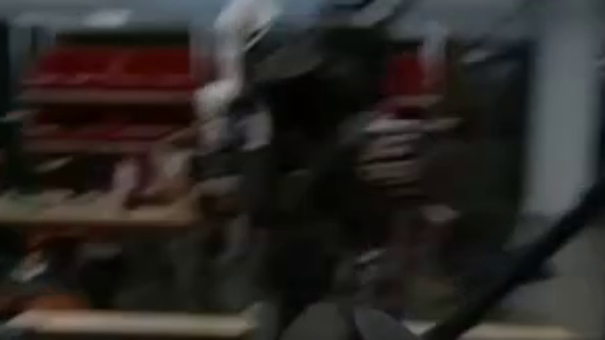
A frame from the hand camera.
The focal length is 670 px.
[INFO] distance from camera to pixel x=577, y=128 (feet): 15.2
[INFO] closer to viewer pixel x=236, y=36 vs pixel x=184, y=52: pixel x=236, y=36
[INFO] Euclidean pixel x=1, y=324–pixel x=577, y=128 (feet): 14.6
[INFO] deeper of pixel x=122, y=172 and pixel x=273, y=87: pixel x=122, y=172
[INFO] pixel x=523, y=50 depth estimate (feet): 15.1
[INFO] pixel x=1, y=324 z distance from camera (feet): 2.7
[INFO] straight-line distance pixel x=184, y=52 to pixel x=523, y=50 (feet): 7.7
